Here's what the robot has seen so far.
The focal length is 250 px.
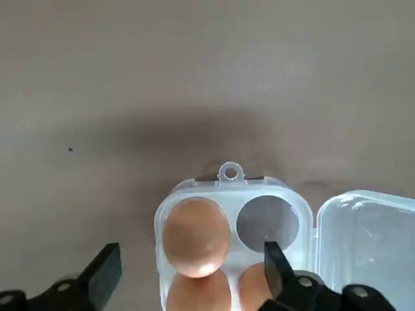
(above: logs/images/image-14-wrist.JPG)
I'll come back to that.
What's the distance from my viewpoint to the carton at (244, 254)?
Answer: Estimated at 16.8 centimetres.
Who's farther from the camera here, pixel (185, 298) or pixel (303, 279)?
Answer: Pixel (185, 298) is more distant.
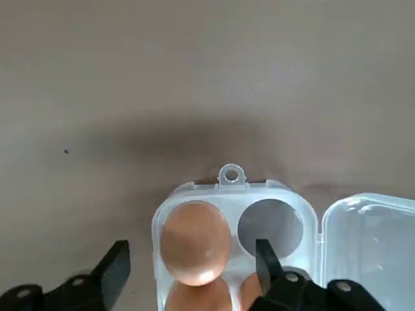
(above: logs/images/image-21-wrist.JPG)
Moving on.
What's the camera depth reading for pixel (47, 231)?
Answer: 18.5 centimetres, roughly.
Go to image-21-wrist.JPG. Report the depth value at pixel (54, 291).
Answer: The depth is 10.1 centimetres.
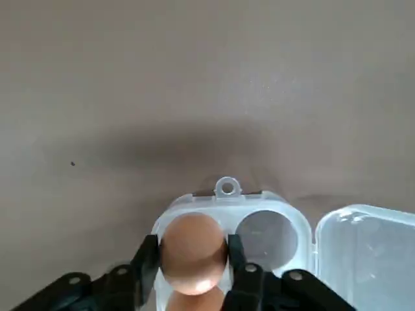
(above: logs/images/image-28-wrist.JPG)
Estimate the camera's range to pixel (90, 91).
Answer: It's 17.8 centimetres away.
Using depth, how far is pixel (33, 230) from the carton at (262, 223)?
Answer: My estimate is 17.1 centimetres.
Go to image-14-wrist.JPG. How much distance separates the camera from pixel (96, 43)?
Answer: It's about 17.0 centimetres away.
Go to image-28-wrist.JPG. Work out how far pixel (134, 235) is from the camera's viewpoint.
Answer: I'd say 18.7 centimetres.
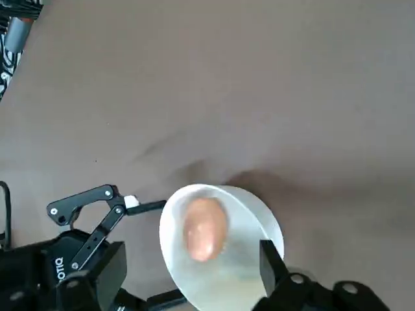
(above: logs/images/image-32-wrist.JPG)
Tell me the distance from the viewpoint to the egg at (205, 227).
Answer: The depth is 20.9 centimetres.
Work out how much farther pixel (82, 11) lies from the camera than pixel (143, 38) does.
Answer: Something like 7.5 centimetres.
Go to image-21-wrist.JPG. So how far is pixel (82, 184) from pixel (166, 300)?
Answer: Somewhere around 9.8 centimetres.
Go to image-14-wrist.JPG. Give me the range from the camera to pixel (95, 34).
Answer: The depth is 16.9 centimetres.
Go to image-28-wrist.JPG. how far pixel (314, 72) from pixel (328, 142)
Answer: About 5.0 centimetres.
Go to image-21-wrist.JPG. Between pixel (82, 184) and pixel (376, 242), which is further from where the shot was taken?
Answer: Pixel (82, 184) lies farther out.
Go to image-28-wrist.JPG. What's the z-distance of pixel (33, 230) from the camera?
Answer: Maybe 19.0 centimetres.
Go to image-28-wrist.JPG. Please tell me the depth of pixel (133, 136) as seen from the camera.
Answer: 18.0 centimetres or so.
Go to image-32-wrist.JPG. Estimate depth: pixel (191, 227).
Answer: Looks like 21.3 centimetres.
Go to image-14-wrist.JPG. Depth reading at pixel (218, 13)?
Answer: About 16.4 centimetres.
